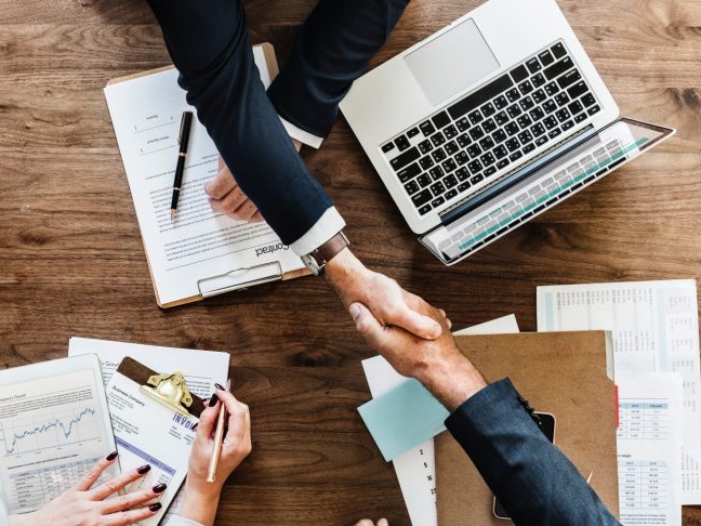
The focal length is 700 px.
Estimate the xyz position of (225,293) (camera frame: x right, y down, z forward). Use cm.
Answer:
(-23, 6, 127)

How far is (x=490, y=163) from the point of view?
1.21m

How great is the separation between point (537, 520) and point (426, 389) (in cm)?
25

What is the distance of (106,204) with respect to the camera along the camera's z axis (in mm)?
1273

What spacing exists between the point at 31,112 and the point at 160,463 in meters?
0.69

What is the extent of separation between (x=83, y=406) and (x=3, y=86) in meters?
0.61

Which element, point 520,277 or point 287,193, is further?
point 520,277

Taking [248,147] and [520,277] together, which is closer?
[248,147]

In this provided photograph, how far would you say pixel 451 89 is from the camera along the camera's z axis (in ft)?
3.97

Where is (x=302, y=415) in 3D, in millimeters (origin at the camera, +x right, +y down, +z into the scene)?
(-89, 280, 1280)

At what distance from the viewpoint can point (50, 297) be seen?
4.19 feet

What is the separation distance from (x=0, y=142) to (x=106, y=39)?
0.27 meters

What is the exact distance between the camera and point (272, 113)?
1085 mm

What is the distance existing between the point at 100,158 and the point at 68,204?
102 millimetres

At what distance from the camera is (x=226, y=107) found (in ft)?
3.48

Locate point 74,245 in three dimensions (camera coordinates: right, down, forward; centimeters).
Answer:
(-51, -3, 128)

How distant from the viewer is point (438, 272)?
50.2 inches

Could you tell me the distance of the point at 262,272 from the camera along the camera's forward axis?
1250 mm

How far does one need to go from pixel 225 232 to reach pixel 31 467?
562 mm

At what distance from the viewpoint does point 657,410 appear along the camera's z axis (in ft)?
4.11
